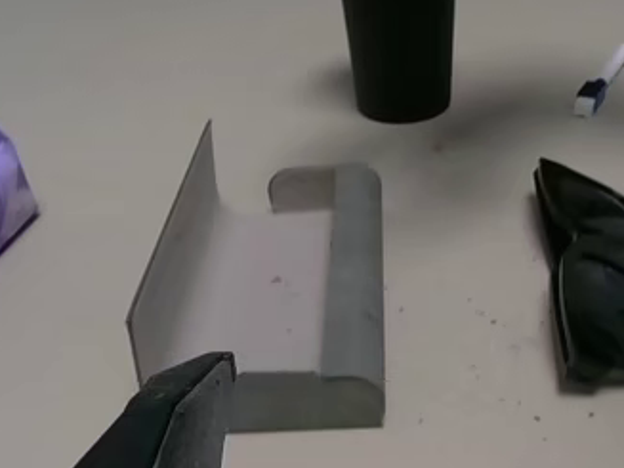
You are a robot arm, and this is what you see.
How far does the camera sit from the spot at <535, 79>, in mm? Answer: The estimated depth of the spot at <535, 79> from the camera is 495mm.
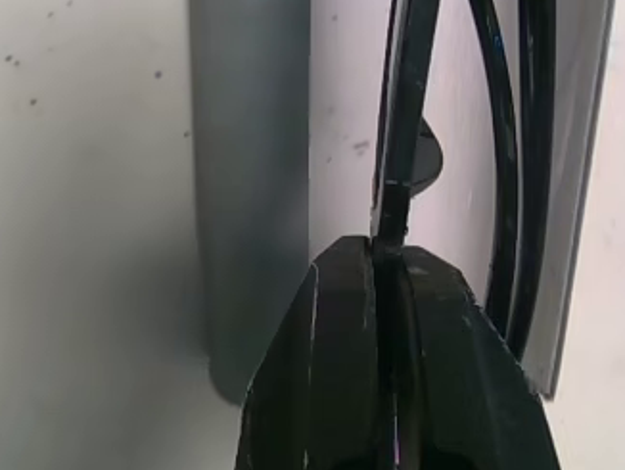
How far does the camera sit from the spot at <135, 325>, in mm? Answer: The estimated depth of the spot at <135, 325> from the camera is 199mm.
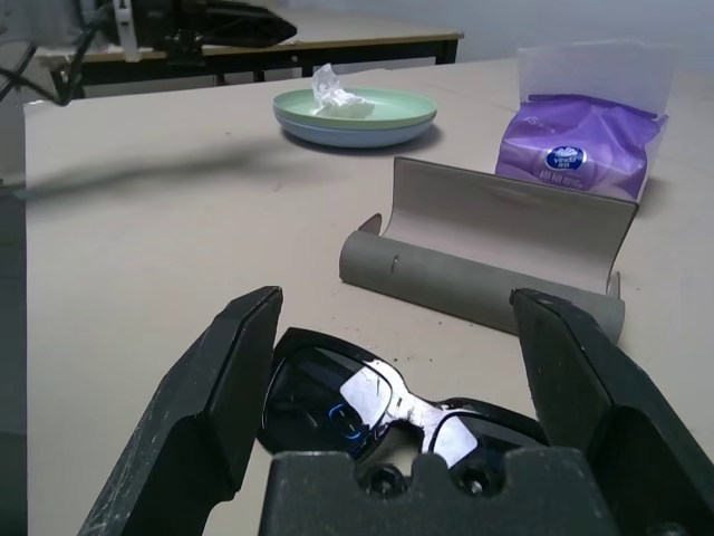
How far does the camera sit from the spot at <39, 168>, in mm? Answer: The estimated depth of the spot at <39, 168> from the camera is 389mm.
